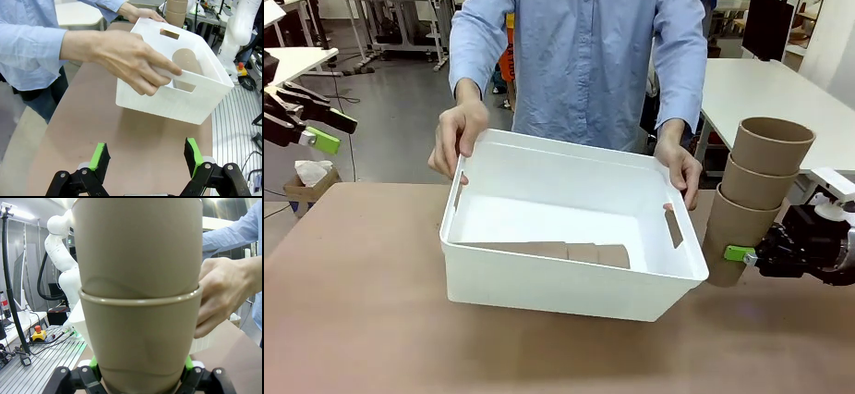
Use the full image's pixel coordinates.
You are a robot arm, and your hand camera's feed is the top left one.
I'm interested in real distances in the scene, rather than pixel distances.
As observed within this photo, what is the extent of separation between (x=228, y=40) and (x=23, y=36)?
2.960 ft

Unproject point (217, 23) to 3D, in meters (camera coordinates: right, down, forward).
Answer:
(1.077, -0.971, 1.459)

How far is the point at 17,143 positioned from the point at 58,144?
4.909 ft

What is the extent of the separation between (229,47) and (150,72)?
2.396 feet

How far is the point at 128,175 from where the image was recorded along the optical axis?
40.5 centimetres

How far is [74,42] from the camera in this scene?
0.717ft

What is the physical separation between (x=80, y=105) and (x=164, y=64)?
417 millimetres

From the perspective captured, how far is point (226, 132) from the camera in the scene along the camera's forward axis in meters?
0.613

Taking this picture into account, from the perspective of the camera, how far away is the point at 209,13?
5.152 feet

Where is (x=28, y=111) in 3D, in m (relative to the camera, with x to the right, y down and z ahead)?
(-1.355, 0.150, 1.638)

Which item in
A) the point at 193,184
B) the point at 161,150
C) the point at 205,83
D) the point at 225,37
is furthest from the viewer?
the point at 225,37

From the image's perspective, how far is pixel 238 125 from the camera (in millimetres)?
628

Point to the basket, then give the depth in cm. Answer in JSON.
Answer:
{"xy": [172, 99], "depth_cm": 32.4}

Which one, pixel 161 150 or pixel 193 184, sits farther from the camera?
pixel 161 150

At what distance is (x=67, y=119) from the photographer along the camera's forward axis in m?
0.515

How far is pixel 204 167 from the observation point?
0.285 feet

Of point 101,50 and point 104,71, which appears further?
point 104,71

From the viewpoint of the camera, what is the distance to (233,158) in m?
0.536
